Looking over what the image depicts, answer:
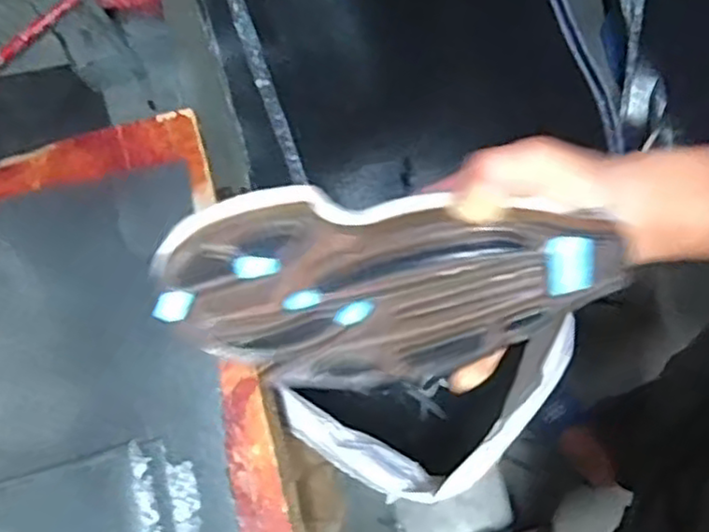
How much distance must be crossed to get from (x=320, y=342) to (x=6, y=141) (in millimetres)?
1395

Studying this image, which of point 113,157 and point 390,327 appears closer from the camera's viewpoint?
point 390,327

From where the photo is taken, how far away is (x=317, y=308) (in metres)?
0.360

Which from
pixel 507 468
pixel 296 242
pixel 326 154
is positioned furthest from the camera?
pixel 507 468

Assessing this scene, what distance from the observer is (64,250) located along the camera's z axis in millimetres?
549

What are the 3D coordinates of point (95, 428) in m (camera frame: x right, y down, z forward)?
(-0.183, 0.116, 0.519)

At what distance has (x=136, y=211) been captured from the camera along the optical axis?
550mm

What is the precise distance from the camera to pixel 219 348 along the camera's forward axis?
15.17 inches

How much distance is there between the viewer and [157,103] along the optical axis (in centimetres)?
153.3

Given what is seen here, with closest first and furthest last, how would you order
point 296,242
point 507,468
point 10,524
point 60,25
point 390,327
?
point 296,242
point 390,327
point 10,524
point 507,468
point 60,25

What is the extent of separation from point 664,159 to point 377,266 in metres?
0.168

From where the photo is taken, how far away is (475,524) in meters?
1.318

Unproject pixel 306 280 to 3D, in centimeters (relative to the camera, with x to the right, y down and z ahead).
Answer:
(-2.3, 0.7, 35.0)

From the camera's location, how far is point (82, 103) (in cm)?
156.1

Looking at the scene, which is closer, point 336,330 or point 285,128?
point 336,330

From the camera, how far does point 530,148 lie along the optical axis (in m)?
0.329

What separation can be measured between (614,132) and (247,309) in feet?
3.357

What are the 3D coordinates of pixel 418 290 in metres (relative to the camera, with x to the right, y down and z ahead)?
(0.034, 0.013, 0.358)

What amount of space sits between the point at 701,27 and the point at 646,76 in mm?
488

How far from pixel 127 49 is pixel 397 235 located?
4.367 feet

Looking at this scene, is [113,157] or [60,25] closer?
[113,157]

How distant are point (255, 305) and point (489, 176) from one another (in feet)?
0.443

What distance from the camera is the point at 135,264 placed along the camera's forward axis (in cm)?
54.5
